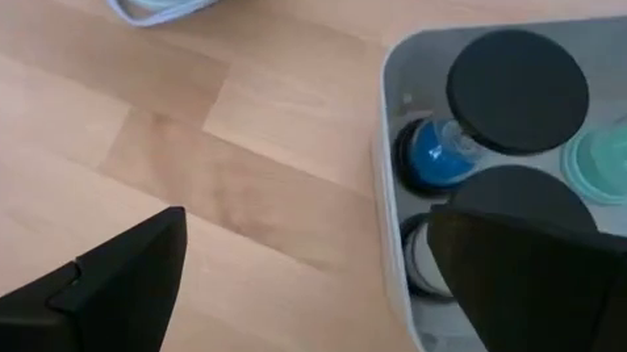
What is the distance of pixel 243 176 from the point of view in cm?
24.8

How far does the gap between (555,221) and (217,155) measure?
0.574 feet

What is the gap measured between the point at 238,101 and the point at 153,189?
7.4cm

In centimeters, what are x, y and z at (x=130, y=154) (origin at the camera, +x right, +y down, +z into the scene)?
(-11.2, -1.3, 25.0)

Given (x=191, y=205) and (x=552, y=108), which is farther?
(x=191, y=205)

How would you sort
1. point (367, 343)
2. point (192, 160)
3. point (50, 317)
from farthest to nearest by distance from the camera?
point (192, 160) → point (367, 343) → point (50, 317)

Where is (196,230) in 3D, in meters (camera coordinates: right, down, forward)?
(-0.067, 0.031, 0.240)

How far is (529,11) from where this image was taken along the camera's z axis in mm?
276

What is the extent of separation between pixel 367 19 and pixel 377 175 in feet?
0.371

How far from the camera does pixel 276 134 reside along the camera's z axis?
254mm

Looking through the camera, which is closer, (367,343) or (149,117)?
(367,343)

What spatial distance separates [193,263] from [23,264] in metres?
0.101

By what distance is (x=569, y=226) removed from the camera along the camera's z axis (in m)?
0.138

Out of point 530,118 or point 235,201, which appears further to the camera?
point 235,201

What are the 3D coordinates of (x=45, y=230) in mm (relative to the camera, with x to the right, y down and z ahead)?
(-158, 32, 238)

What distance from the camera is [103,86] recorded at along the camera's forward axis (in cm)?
26.1

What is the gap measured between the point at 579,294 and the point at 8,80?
1.050 feet

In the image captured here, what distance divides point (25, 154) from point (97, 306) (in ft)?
0.789

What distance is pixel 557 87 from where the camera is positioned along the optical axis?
0.153 metres

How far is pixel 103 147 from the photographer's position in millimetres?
251

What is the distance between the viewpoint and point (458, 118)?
0.499 ft

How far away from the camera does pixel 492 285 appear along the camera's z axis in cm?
8.7

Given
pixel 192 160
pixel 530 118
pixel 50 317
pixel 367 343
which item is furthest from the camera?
pixel 192 160
